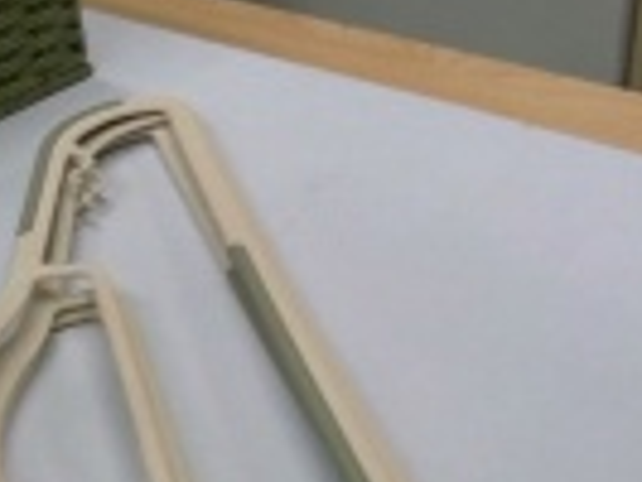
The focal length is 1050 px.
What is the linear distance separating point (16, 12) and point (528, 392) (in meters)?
0.32

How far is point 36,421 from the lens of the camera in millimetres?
329

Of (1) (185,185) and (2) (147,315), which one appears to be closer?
(2) (147,315)

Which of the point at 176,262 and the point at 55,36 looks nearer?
the point at 176,262

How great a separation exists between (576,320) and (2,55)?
30.5 centimetres

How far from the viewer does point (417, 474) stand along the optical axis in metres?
0.30

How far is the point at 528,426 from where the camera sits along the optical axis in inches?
12.52

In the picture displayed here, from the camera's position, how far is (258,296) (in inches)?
14.64

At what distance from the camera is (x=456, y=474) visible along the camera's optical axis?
11.91 inches

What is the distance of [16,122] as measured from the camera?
515 millimetres

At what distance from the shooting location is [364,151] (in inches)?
18.48

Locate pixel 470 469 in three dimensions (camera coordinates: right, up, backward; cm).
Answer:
(4.3, -6.7, -30.4)

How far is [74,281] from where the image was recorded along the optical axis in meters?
0.39

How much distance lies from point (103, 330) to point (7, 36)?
203mm

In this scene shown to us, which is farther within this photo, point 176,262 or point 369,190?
point 369,190

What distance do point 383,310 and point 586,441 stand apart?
0.09 m

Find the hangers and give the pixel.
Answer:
(311, 407)

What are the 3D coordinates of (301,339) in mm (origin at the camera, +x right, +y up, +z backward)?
(-7, -34, -354)
